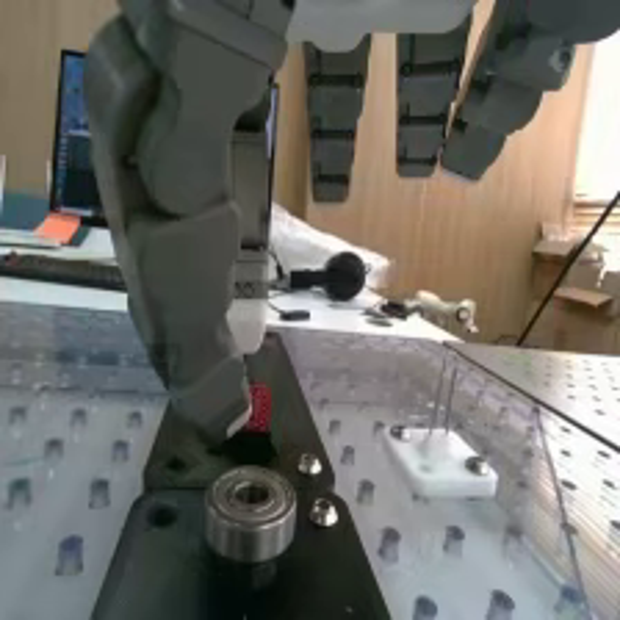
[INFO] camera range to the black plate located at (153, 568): 94 mm
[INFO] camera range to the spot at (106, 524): 120 mm
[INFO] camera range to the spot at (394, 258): 2721 mm
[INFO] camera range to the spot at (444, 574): 120 mm
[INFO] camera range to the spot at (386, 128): 2591 mm
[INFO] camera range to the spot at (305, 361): 293 mm
